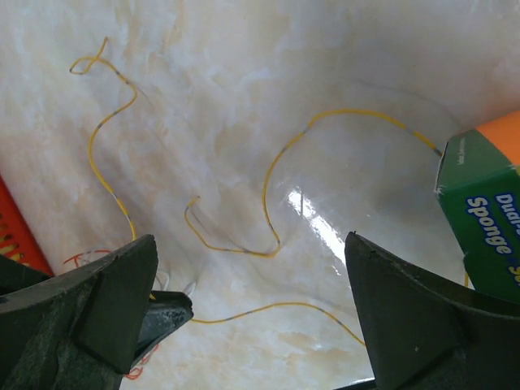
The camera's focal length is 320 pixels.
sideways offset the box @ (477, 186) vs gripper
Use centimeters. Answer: Right by 5.5 cm
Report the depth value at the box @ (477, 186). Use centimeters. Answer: 7.5 cm
